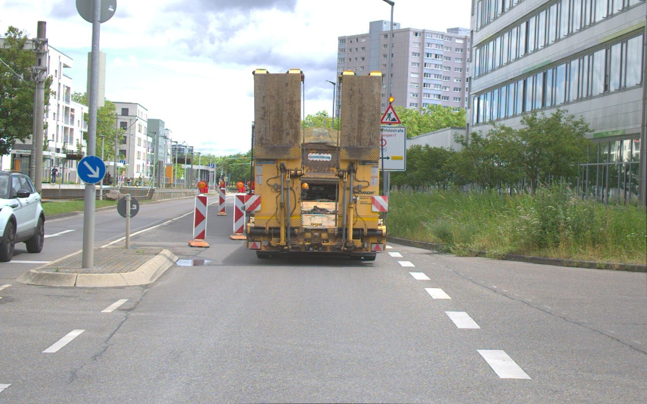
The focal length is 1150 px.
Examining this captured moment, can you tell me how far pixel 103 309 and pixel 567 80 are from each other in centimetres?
4754

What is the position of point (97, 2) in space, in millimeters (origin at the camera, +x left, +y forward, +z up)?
(3286, 16964, 2858)

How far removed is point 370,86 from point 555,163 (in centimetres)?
1509

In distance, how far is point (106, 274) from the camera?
54.4ft

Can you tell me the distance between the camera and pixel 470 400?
818 cm

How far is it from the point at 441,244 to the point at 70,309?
47.7 feet

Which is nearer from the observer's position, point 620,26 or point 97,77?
point 97,77

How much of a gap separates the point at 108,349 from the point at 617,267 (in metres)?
12.5

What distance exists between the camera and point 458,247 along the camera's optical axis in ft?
82.6

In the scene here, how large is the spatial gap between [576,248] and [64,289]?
34.2ft

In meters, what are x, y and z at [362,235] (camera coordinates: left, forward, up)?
(-0.71, 20.18, -0.65)

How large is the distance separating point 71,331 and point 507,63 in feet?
205

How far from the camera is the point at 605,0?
51.6m

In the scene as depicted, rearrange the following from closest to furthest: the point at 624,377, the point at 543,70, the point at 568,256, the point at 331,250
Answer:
the point at 624,377, the point at 331,250, the point at 568,256, the point at 543,70

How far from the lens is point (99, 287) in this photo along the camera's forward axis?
16.0 meters

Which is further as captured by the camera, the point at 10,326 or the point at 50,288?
the point at 50,288

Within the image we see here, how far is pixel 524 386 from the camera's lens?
878 centimetres

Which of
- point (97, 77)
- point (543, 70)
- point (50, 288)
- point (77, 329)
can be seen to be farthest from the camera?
point (543, 70)

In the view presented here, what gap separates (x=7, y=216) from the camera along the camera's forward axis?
2059 centimetres

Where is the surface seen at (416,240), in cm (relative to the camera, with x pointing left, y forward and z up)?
(-238, 2887, -106)

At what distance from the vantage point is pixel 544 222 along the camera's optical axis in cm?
2388

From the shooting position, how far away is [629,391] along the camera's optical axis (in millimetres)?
8773

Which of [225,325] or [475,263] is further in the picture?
[475,263]
